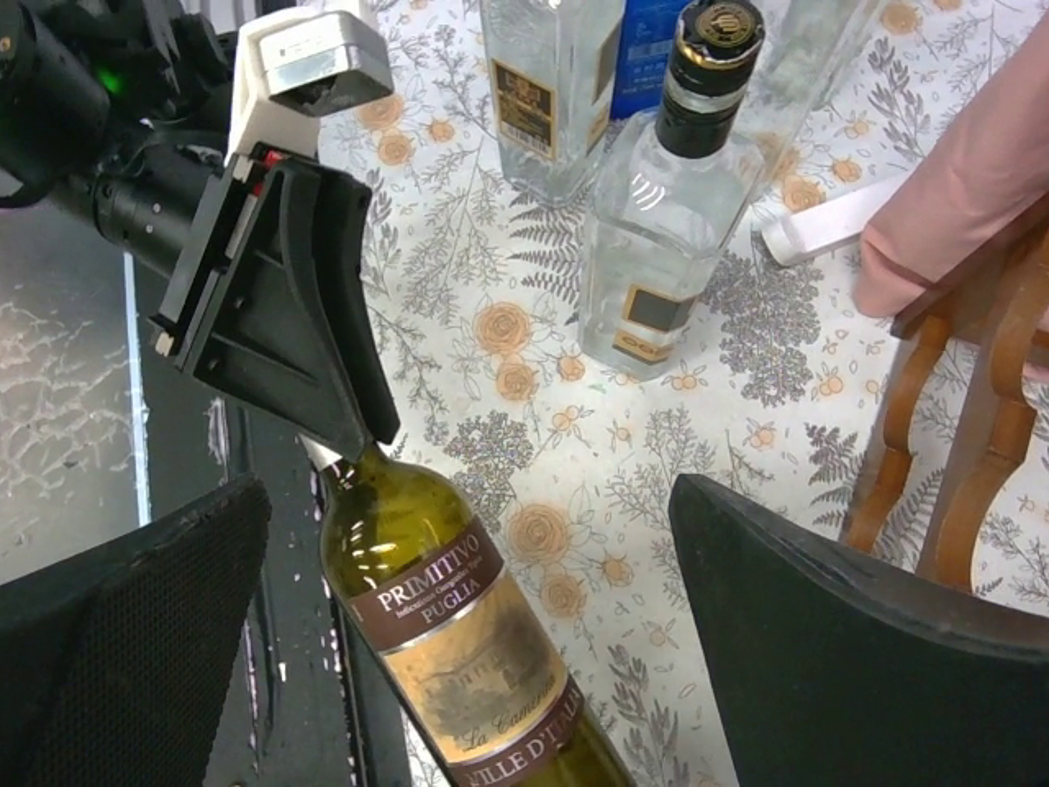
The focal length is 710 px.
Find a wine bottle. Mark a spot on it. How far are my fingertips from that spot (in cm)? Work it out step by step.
Where the fingertips would meet: at (471, 489), depth ≈ 14.9 cm
Wine bottle: at (426, 591), depth ≈ 29.2 cm
Ahead = object depth − fingertip depth = 29.2 − 14.9 = 14.3 cm
Right of the fingertips ≈ -1.9 cm
Down from the fingertips ≈ 6.0 cm
Distance = √(ahead² + right² + down²) = √(14.3² + (-1.9)² + 6.0²) = 15.6 cm
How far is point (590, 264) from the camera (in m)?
0.366
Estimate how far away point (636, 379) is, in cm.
48.9
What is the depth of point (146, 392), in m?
0.521
